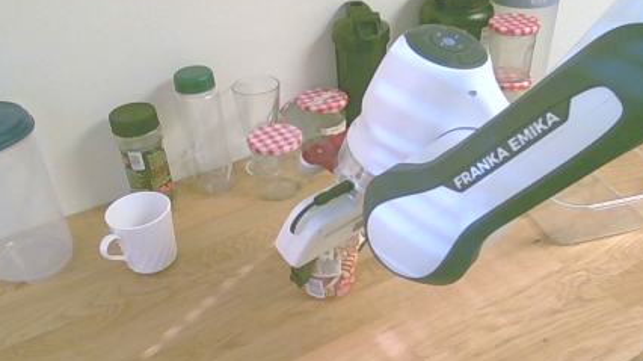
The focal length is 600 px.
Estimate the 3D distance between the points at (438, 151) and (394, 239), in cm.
8.0
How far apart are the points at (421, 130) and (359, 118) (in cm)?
7.1
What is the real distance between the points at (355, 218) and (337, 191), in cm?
6.5
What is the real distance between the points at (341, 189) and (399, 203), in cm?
14.6
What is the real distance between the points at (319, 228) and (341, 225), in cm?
5.1
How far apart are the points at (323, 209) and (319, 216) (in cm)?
1.0
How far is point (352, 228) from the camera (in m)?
0.639
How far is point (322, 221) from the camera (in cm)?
56.6
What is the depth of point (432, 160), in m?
0.439
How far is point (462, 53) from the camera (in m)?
0.472
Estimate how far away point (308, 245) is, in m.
0.582
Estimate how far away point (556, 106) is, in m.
0.342
